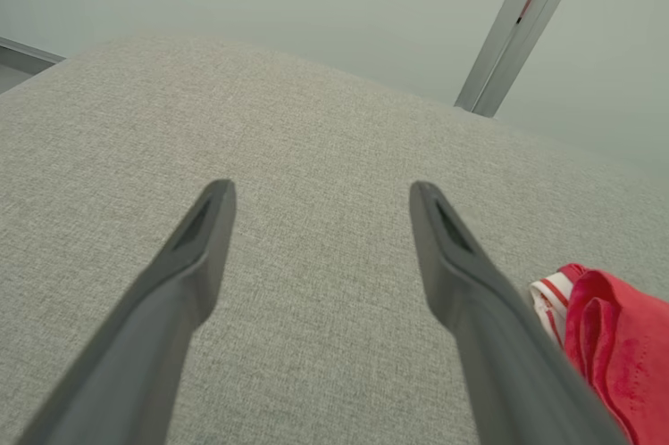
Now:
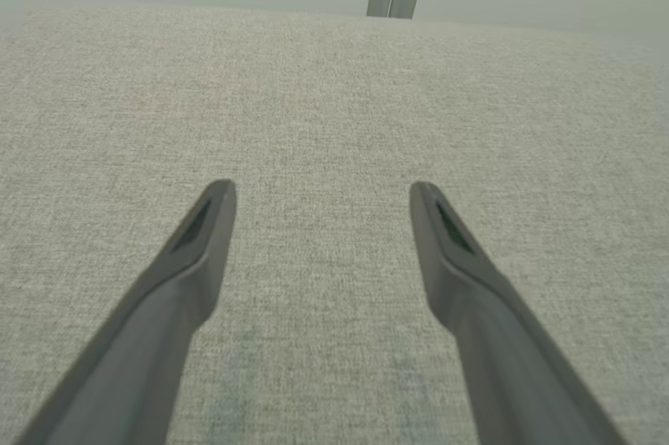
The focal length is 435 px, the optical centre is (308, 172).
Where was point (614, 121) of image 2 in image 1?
[645, 245]
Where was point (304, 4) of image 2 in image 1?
[406, 79]
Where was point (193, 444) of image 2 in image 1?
[339, 350]
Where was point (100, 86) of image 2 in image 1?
[280, 118]
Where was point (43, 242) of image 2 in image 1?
[252, 211]
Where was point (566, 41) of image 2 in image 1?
[625, 174]
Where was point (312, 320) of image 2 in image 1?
[413, 307]
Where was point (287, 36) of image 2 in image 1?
[408, 114]
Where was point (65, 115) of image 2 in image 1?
[259, 132]
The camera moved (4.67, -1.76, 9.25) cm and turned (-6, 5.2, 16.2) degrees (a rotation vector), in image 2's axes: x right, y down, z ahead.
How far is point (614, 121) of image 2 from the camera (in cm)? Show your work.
In image 1: (645, 245)
Lens distortion: too large to triangulate
Depth ≈ 24.1 cm
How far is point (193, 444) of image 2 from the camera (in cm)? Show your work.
In image 1: (339, 350)
Lens distortion: small
Without the rotation = (339, 350) rotated by (6, -5.2, -16.2) degrees = (340, 289)
Parallax in y = 289 − 444 = -155 px
Pixels from centre = 289 − 172 = 117 px
Depth = (focal length × move down − pixels from centre × move ahead) / parallax = (435 × (-1.76) − 117 × 9.25) / (-155) = (-765.6 − 1082.25) / (-155) = -1847.85 / (-155) = 11.9 cm
